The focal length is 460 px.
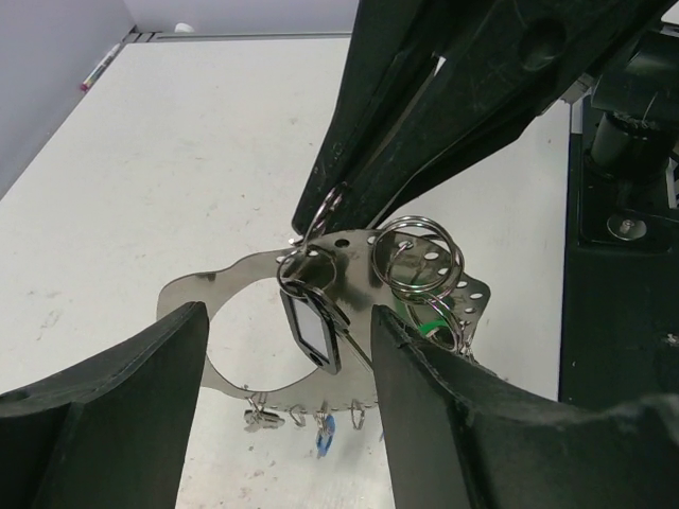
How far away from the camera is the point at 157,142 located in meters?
0.617

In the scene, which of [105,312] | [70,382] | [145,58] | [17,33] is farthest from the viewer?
[145,58]

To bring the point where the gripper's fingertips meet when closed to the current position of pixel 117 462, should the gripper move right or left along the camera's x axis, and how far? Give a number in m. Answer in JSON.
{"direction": "left", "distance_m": 0.021}

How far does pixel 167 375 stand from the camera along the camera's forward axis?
102 millimetres

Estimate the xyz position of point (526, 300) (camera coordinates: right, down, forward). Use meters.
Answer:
(0.161, 0.040, 0.409)

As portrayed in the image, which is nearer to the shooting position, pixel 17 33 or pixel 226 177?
pixel 226 177

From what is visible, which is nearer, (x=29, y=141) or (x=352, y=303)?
(x=352, y=303)

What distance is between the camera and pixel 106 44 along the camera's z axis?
31.35 inches

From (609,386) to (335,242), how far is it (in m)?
0.321

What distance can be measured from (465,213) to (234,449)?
1.012 ft

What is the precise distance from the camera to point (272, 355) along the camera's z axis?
41.3cm

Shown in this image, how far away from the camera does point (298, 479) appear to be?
1.155ft

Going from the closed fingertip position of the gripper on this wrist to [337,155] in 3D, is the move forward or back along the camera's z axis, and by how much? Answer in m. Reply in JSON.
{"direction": "back", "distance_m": 0.024}

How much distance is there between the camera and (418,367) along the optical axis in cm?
9.2

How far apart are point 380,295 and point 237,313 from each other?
1.074 ft

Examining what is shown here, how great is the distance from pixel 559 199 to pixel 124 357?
18.03 inches

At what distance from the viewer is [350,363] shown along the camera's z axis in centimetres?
15.3

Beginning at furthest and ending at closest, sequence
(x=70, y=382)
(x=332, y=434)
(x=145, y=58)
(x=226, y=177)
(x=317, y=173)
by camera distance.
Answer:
(x=145, y=58), (x=226, y=177), (x=332, y=434), (x=317, y=173), (x=70, y=382)

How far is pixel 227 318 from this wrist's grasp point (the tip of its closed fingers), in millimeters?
312

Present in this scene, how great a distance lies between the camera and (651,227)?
42.3cm

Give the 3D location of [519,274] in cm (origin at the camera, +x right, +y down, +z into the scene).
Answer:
(16.0, 1.8, 42.4)

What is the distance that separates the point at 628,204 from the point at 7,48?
80.9 centimetres

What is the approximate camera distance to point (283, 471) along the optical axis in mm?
357

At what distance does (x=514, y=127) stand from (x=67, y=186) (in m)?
0.619

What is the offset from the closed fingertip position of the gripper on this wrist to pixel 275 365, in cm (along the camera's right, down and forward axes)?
(-4.1, 8.0, 25.9)

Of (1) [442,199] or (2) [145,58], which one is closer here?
(1) [442,199]

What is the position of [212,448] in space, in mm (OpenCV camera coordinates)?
(-106, 162, 374)
